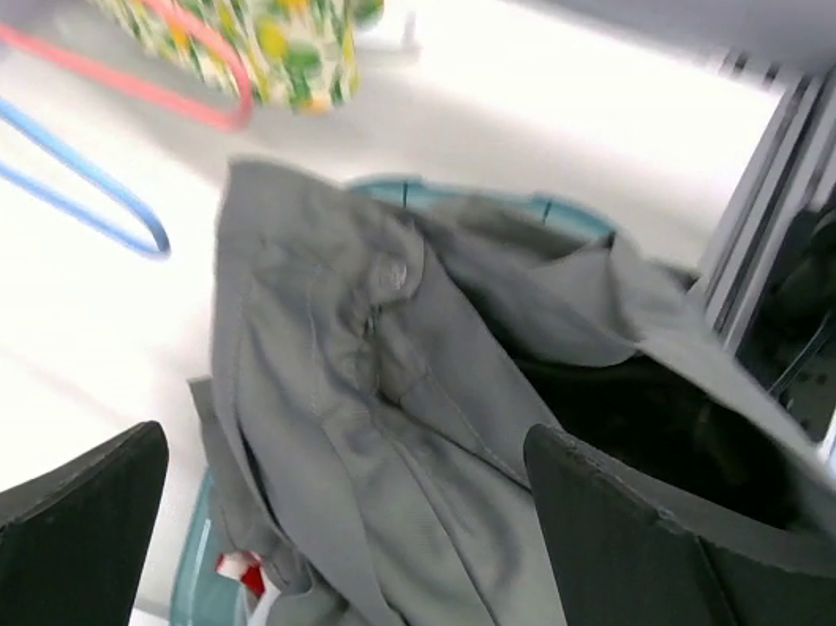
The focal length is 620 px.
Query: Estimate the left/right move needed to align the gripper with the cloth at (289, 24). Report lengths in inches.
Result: Left 1.6 in
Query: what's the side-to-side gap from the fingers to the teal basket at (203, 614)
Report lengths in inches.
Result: Left 3.2 in
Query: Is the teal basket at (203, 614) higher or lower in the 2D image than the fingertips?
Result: Lower
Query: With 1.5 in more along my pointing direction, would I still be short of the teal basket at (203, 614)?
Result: No
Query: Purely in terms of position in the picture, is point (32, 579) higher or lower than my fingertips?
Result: Lower
